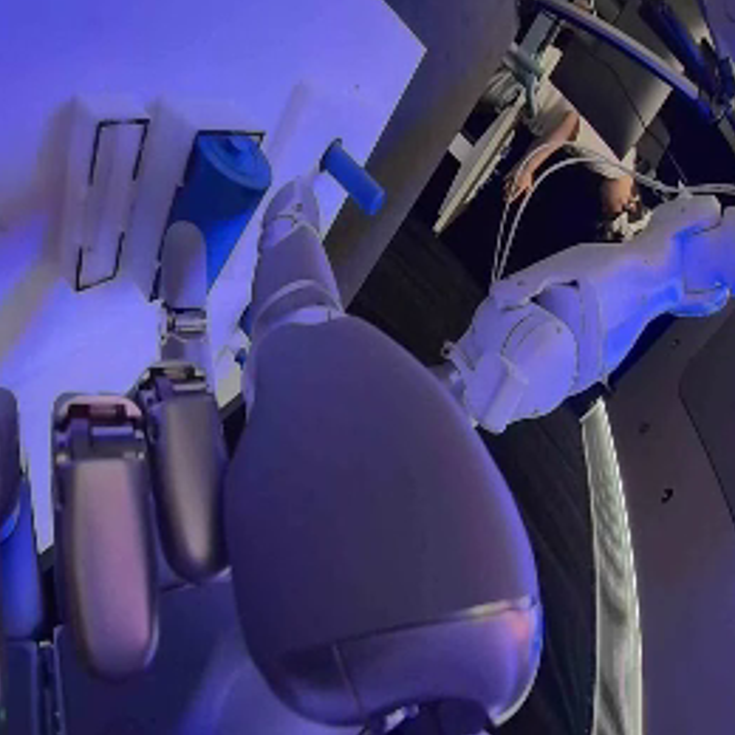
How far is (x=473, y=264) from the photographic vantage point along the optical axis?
7.794 feet

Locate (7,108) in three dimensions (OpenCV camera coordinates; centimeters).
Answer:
(-8.6, -5.4, 5.6)

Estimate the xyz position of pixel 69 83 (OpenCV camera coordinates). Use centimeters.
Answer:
(-7.6, -6.4, 6.9)

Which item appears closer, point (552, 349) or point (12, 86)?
point (12, 86)

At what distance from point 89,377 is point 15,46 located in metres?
0.145

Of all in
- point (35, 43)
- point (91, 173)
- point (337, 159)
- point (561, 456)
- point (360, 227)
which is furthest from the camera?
point (561, 456)

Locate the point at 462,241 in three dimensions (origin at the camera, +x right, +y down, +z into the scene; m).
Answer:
(0.615, -0.617, 2.365)

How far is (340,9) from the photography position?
155 mm

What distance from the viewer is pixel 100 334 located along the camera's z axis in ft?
0.491

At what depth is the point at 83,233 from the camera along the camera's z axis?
0.307 feet

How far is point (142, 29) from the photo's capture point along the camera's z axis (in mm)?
80

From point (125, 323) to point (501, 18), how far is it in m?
0.523

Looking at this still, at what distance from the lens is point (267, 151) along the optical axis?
18.0 centimetres

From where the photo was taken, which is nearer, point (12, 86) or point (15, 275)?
point (12, 86)

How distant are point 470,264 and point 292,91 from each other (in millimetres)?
2356

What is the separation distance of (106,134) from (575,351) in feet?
1.313

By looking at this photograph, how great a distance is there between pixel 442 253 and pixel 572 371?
207.6 cm

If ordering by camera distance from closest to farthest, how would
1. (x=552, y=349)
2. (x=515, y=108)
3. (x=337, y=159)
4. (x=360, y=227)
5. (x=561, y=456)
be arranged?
(x=337, y=159)
(x=552, y=349)
(x=360, y=227)
(x=515, y=108)
(x=561, y=456)

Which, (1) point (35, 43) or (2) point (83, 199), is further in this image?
(2) point (83, 199)

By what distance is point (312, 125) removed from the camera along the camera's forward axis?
7.67 inches

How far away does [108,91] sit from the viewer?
82 millimetres

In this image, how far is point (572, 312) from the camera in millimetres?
365

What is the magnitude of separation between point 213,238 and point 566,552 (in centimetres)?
203.0
